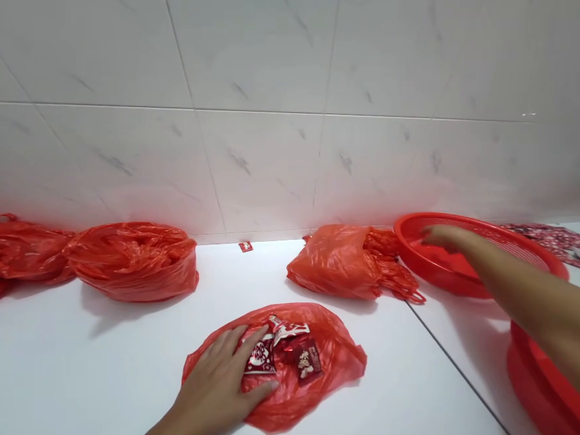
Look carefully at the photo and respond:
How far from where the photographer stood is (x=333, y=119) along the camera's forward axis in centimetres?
42.5

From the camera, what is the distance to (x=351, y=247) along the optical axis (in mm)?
425

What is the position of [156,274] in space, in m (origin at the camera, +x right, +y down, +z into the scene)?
(-0.235, 0.132, 0.383)

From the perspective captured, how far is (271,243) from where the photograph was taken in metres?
0.686

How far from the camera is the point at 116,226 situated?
0.506 m

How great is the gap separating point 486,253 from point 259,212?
0.493 meters

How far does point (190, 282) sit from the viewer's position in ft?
1.575

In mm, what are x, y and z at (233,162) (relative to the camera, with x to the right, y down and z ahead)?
(-127, -165, 468)

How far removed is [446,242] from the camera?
0.436 meters

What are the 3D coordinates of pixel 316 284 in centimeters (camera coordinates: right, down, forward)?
(5.7, 18.7, 43.9)

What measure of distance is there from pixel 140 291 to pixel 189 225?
0.248 metres

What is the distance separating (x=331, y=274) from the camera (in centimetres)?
40.0

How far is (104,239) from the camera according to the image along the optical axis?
1.740 ft

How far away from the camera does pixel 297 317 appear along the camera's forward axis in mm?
409

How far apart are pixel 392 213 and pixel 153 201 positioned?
68.6 centimetres

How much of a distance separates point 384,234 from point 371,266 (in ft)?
0.604

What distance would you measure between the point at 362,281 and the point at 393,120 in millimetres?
456

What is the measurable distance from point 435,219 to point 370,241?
28.6 centimetres
